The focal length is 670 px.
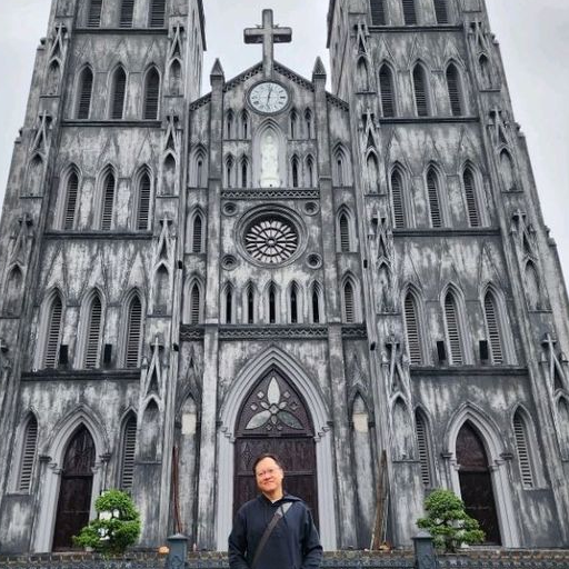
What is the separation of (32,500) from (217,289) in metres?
7.56

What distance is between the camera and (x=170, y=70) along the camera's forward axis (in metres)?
22.6

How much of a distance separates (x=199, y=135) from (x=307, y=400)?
9.91 m

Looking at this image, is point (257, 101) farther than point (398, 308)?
Yes

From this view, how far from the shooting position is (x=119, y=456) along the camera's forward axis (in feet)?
57.6

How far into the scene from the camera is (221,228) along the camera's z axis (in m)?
21.0

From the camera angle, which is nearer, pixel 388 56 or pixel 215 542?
pixel 215 542

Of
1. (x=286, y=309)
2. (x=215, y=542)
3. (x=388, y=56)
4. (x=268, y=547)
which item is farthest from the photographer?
(x=388, y=56)

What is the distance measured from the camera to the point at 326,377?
751 inches

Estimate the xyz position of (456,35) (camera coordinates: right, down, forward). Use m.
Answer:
(6.21, -9.03, 24.37)

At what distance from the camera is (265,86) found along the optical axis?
23.7 meters

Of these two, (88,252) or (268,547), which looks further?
(88,252)

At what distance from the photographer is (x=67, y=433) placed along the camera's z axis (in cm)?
1769

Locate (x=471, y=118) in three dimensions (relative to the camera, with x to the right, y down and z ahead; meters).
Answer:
(6.30, -5.59, 22.69)

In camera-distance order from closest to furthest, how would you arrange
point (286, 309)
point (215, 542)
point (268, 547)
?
1. point (268, 547)
2. point (215, 542)
3. point (286, 309)

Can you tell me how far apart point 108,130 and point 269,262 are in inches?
281

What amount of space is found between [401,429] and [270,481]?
12.8 metres

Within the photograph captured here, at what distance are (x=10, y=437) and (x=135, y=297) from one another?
16.7 feet

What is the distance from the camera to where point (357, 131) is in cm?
2171

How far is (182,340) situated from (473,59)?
13905mm

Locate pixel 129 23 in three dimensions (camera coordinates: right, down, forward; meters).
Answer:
(-5.77, -9.69, 24.79)

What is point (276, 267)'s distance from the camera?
20565mm

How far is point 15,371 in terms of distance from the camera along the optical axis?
1774 cm
